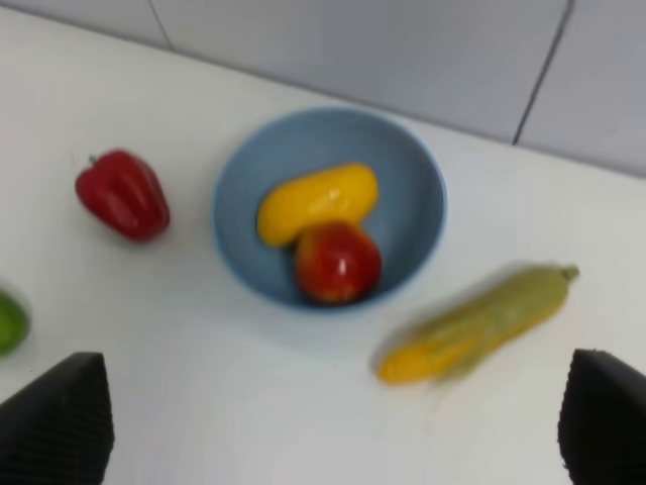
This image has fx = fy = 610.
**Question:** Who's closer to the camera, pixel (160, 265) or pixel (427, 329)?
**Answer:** Between pixel (427, 329) and pixel (160, 265), the nearer to the camera turns out to be pixel (427, 329).

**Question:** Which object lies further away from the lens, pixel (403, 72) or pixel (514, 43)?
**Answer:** Of the pair pixel (403, 72) and pixel (514, 43), the one farther out is pixel (403, 72).

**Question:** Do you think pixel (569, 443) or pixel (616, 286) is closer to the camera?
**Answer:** In this photo, of pixel (569, 443) and pixel (616, 286), the one closer to the camera is pixel (569, 443).

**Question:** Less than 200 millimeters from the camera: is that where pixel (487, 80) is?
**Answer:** no

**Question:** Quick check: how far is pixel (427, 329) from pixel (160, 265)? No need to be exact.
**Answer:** The direct distance between pixel (427, 329) and pixel (160, 265) works out to 271 millimeters.

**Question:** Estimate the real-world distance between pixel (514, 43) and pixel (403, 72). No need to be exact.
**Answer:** The estimated distance from pixel (403, 72) to pixel (514, 43) is 116 millimeters.

